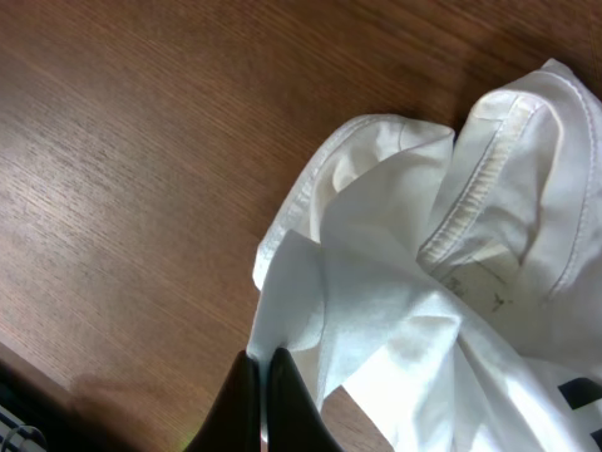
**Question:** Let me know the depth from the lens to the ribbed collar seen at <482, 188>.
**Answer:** It's 19.6 centimeters away.

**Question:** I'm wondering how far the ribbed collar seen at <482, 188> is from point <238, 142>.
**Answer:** It's about 12.2 centimeters.

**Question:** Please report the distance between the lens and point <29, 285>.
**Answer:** I'd estimate 26.3 centimeters.

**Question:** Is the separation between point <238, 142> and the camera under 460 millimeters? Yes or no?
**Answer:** Yes

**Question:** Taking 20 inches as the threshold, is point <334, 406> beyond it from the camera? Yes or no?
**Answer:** No

